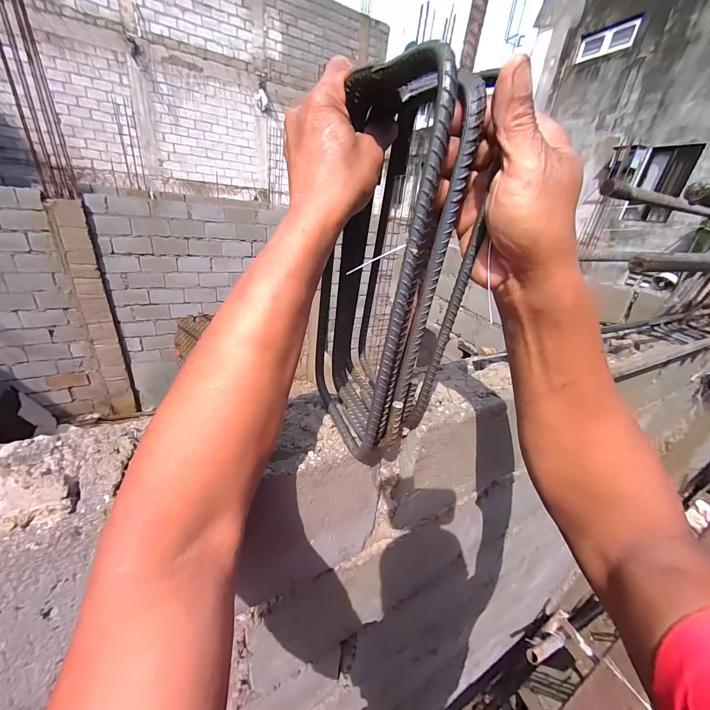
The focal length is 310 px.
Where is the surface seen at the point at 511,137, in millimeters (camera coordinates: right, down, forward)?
(93, -129, 181)

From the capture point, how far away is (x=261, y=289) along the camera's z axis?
213 mm

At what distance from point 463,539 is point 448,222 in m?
0.596

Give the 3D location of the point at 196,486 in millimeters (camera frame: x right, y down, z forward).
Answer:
(-89, 73, 171)

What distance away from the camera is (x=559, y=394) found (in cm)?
23.5

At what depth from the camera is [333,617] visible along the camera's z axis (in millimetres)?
442

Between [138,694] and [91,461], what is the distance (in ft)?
0.622

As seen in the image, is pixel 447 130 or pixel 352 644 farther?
pixel 352 644

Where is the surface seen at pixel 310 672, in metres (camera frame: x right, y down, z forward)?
(-0.070, 0.499, 0.481)

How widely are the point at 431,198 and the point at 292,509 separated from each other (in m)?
0.288

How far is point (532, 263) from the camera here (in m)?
0.196

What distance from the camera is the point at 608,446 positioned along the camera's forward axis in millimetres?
238

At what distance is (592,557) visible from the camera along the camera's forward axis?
0.851 ft

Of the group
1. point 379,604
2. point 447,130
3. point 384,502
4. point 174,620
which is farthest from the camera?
point 379,604

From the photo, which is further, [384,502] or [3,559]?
[384,502]

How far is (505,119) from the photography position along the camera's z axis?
0.592ft

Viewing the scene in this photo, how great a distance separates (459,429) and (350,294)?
0.215 meters

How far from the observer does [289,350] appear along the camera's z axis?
0.747ft

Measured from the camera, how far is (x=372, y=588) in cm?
46.6

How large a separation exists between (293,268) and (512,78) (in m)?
0.168

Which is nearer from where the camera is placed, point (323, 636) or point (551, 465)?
point (551, 465)

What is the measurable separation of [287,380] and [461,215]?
18.7 cm

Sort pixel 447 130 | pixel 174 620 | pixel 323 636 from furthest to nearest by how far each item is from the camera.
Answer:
pixel 323 636, pixel 447 130, pixel 174 620
